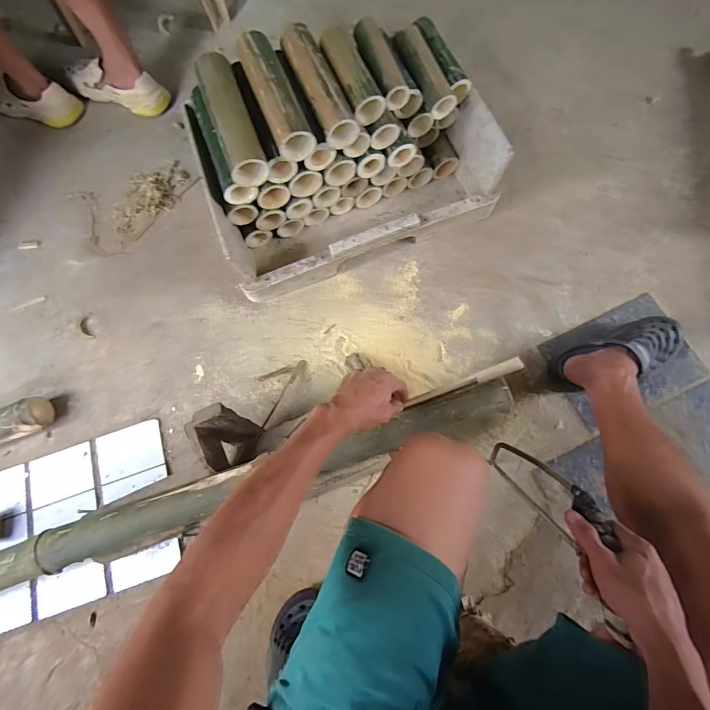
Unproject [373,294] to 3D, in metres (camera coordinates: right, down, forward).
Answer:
(0.043, -0.139, 0.890)

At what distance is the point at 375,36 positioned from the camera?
737 millimetres

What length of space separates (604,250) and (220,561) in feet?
3.313

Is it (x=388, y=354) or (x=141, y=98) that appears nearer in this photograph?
(x=388, y=354)

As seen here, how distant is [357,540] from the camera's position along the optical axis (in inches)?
17.22

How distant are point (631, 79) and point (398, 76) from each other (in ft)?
2.570

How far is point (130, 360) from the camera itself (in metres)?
0.864

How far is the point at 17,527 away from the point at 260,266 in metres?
0.735

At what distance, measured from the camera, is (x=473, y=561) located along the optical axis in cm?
74.6

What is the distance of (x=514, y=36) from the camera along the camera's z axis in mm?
1097

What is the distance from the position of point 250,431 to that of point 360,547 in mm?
371

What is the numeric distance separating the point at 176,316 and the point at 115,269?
20.4 cm

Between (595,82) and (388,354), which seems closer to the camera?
(388,354)

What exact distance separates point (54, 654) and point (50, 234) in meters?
0.887

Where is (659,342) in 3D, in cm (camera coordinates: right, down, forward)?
(60.0, -2.6, 76.9)

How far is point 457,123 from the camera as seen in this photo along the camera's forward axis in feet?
2.877

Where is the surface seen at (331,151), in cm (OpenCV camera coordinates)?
(-4.5, -38.6, 74.1)

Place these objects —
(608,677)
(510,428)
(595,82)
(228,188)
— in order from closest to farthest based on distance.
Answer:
(608,677) → (228,188) → (510,428) → (595,82)

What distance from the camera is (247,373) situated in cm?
84.9

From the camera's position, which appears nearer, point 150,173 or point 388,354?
point 388,354

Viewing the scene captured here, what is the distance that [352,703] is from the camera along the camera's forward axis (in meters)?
0.362

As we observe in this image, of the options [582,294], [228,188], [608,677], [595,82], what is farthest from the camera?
[595,82]

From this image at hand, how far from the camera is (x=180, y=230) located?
3.089 ft
